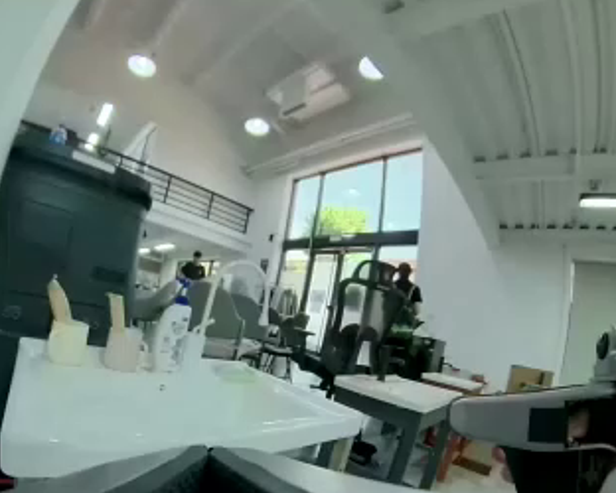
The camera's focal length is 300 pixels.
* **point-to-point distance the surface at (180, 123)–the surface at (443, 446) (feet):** 24.5
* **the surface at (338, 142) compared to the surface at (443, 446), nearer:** surface at (443, 446)
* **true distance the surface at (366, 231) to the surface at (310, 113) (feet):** 9.5
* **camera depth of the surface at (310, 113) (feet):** 22.4
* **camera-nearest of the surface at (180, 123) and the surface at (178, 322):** surface at (178, 322)
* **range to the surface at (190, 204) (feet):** 23.2
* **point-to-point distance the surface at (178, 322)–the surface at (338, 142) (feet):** 21.8
